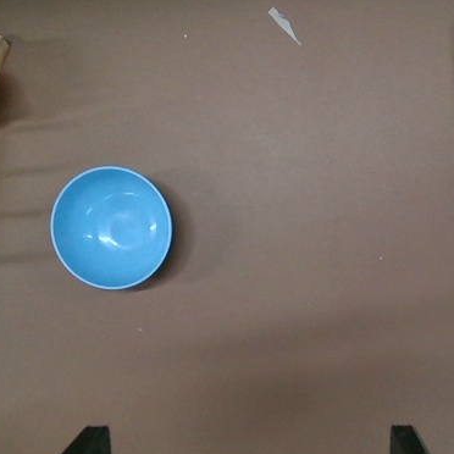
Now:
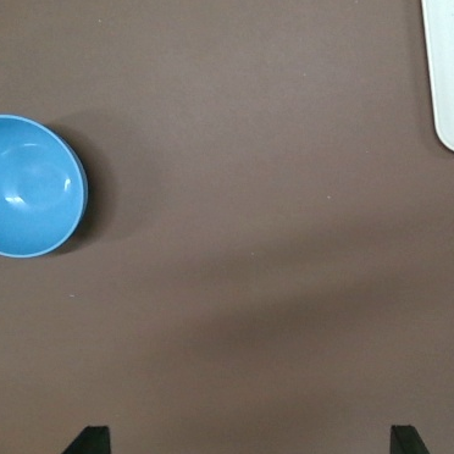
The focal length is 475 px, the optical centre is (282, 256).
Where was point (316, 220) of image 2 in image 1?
[368, 277]
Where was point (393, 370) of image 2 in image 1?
[431, 425]
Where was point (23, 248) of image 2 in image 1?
[109, 281]
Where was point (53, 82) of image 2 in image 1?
[152, 143]
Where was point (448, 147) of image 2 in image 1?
out of view
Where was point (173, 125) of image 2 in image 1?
[250, 185]
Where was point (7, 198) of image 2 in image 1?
[100, 237]
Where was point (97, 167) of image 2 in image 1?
[179, 217]
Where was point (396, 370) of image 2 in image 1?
[433, 425]
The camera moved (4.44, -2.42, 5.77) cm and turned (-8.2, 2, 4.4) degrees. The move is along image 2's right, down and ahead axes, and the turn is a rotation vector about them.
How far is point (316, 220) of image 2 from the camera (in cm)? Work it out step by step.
Same point in image 1: (368, 277)
Lens distortion: small
With the camera's turn undone = (368, 277) rotated by (8.2, -2, -4.4) degrees = (350, 203)
Shift in x = 350 - 316 = 34 px
Pixels from centre = 350 - 282 = 68 px
Depth = (focal length * move right - pixels from centre * move ahead) / shift = (475 * 4.44 - 68 * 5.77) / 34 = (2109 - 392.36) / 34 = 1716.64 / 34 = 50.5 cm
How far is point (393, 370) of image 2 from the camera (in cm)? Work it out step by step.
Same point in image 1: (431, 425)
Lens distortion: small
With the camera's turn undone = (431, 425) rotated by (8.2, -2, -4.4) degrees = (417, 340)
Shift in y = 340 - 370 = -30 px
Pixels from centre = 340 - 256 = 84 px
Depth = (focal length * move down - pixels from centre * move ahead) / shift = (475 * (-2.42) - 84 * 5.77) / (-30) = (-1149.5 - 484.68) / (-30) = -1634.18 / (-30) = 54.5 cm
